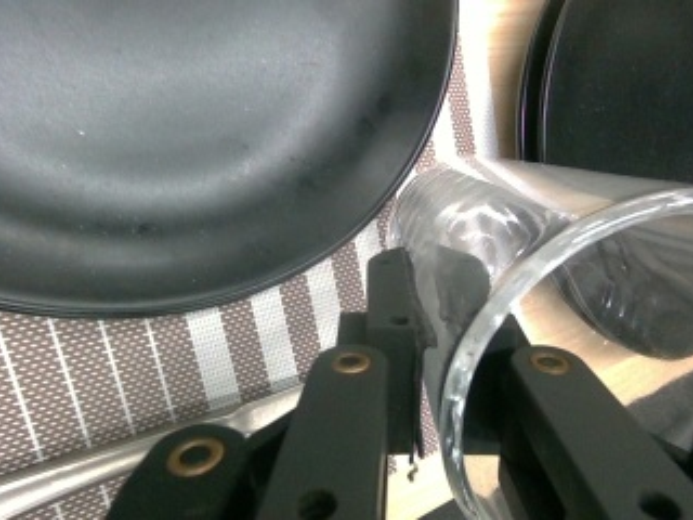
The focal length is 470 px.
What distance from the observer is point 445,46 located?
17.0cm

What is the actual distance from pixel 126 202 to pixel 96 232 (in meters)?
0.013

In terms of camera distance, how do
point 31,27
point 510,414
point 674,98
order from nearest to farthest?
point 510,414
point 31,27
point 674,98

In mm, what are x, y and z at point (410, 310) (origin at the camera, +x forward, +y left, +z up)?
(91, -12, -10)

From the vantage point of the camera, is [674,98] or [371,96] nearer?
[371,96]

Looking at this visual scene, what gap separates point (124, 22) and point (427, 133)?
0.335ft

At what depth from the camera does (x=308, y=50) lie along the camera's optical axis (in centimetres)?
16.7

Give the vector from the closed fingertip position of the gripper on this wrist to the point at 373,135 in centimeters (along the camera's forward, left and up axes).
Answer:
(5.8, 0.7, 5.3)

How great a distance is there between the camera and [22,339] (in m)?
0.147

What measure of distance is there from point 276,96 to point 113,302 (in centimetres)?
8.5

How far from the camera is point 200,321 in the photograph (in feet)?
0.553

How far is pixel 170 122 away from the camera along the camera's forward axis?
151mm

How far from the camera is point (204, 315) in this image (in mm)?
169

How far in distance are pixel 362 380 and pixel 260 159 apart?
111mm

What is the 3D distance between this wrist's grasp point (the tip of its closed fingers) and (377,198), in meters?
0.059

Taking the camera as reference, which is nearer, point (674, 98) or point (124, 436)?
point (124, 436)

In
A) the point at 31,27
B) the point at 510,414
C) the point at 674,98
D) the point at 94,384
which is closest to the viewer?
the point at 510,414

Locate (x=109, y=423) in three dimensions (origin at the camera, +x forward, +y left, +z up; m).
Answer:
(0.159, 0.078, -0.054)

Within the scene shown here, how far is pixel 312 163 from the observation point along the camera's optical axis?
0.549ft

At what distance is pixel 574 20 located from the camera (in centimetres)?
19.4

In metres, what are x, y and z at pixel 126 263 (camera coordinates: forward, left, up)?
(0.140, 0.064, -0.001)

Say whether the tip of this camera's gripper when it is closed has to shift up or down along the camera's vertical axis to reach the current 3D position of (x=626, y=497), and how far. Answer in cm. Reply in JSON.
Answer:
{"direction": "down", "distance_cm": 1.7}

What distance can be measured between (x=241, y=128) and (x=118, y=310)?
0.229ft

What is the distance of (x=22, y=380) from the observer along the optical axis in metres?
0.148

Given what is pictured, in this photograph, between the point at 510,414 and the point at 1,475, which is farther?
the point at 1,475

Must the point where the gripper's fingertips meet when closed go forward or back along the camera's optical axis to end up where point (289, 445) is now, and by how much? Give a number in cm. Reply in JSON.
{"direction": "back", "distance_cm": 5.5}

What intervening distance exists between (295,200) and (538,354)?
10.7cm
